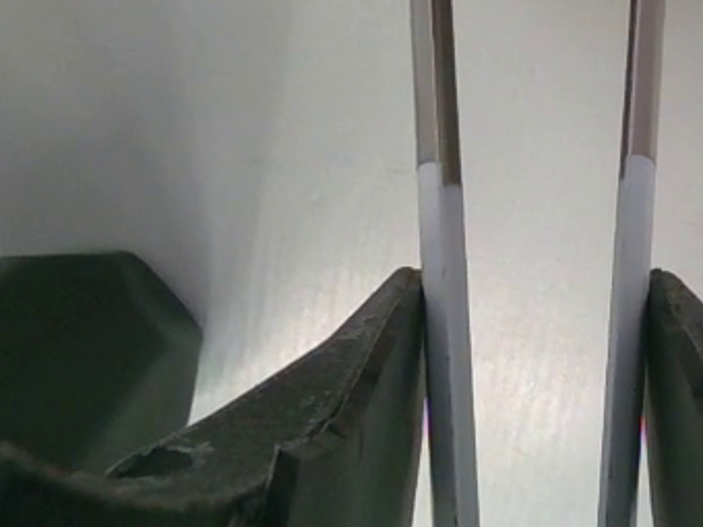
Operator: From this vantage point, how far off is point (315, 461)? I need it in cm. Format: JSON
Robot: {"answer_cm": 7.7}
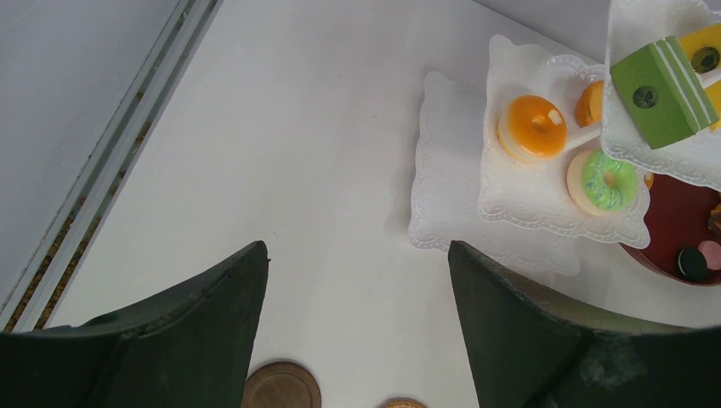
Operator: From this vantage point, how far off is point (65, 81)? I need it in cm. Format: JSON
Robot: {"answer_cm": 37.1}
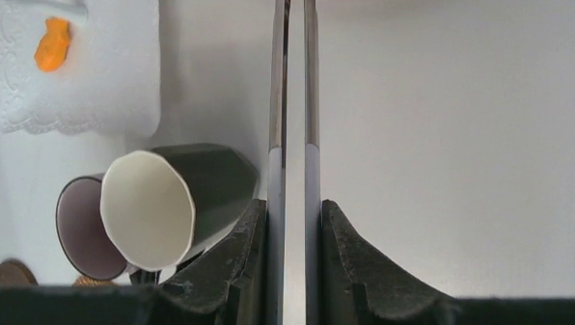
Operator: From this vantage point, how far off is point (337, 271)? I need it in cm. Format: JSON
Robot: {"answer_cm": 8.1}
